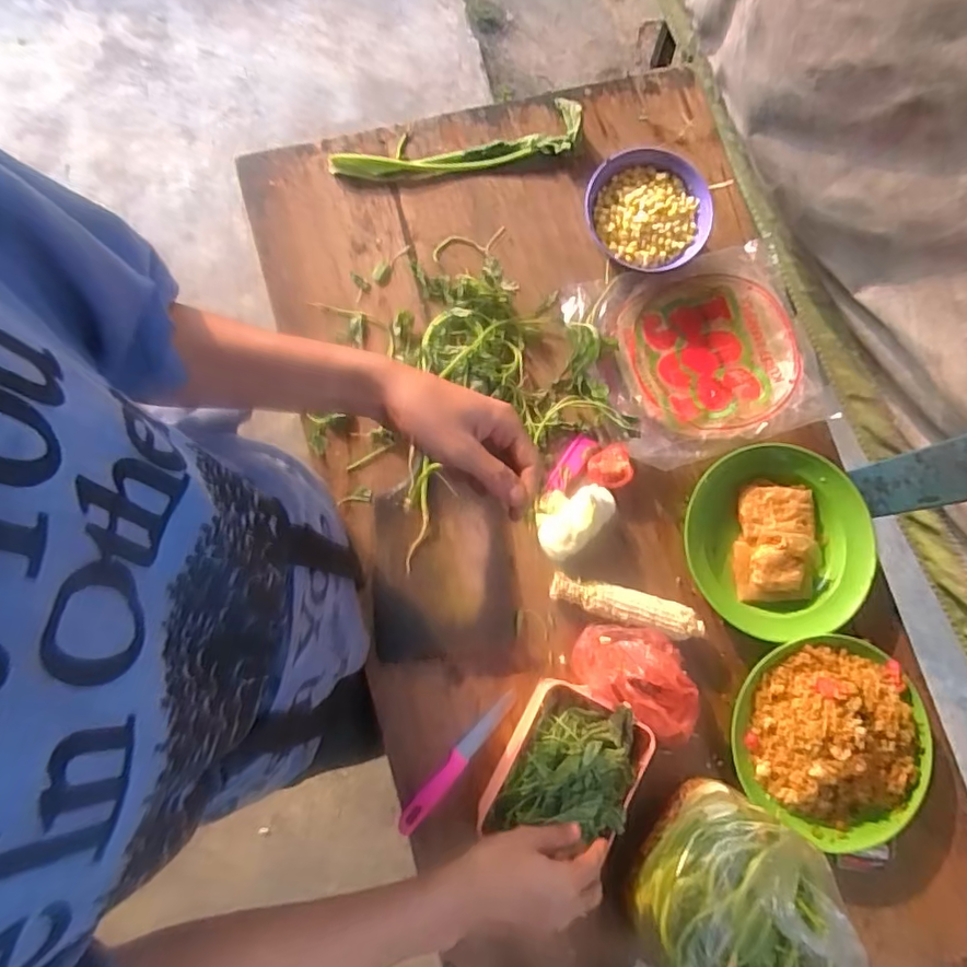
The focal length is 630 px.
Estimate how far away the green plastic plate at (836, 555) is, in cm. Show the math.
Opposite edges: (776, 443), (776, 645)
Physical size across the view ~ 22.5 cm
Size in pixels = 645 - 443 = 202 px
Depth = focal length * physical size / size in pixels = 630 * 22.5 / 202 = 70.2 cm
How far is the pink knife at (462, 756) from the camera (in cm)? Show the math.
Opposite edges: (513, 694), (400, 832)
Physical size across the view ~ 18.1 cm
Size in pixels = sqrt((513 - 400)**2 + (832 - 694)**2) = 178 px
Depth = focal length * physical size / size in pixels = 630 * 18.1 / 178 = 64.1 cm
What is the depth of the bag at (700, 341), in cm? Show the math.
Opposite edges: (605, 384), (796, 320)
Physical size across the view ~ 23.4 cm
Size in pixels = sqrt((796 - 605)**2 + (384 - 320)**2) = 201 px
Depth = focal length * physical size / size in pixels = 630 * 23.4 / 201 = 73.3 cm
